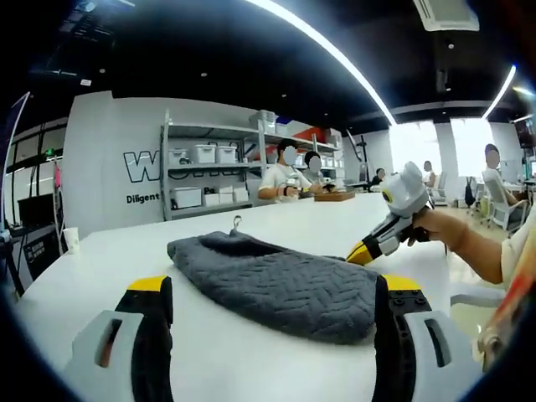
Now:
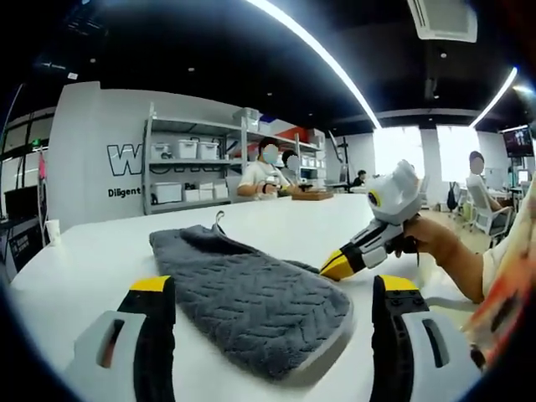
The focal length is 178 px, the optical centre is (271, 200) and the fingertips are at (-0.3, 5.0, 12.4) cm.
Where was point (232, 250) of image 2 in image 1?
[263, 252]
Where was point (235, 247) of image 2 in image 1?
[267, 248]
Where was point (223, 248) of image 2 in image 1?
[254, 250]
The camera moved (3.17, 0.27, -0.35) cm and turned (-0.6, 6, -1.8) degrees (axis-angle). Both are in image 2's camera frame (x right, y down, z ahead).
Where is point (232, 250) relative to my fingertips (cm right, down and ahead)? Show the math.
Same point in image 1: (263, 252)
Lens distortion: too large to triangulate
Depth ≈ 29.5 cm
Right of the camera ≈ -6.8 cm
Down from the camera ≈ 8.7 cm
Offset = (right, down, depth) - fingertips = (-6.8, 8.7, 29.5) - (-0.3, 5.0, 12.4) = (-6.5, 3.7, 17.1) cm
Would closing now pinch that exact spot? no
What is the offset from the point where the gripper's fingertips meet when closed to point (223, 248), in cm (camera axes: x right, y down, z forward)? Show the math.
Same point in image 1: (254, 250)
Lens distortion: too large to triangulate
Depth ≈ 29.7 cm
Right of the camera ≈ -8.5 cm
Down from the camera ≈ 8.4 cm
Offset = (right, down, depth) - fingertips = (-8.5, 8.4, 29.7) - (-0.3, 5.0, 12.4) = (-8.2, 3.4, 17.3) cm
Would closing now pinch that exact spot? no
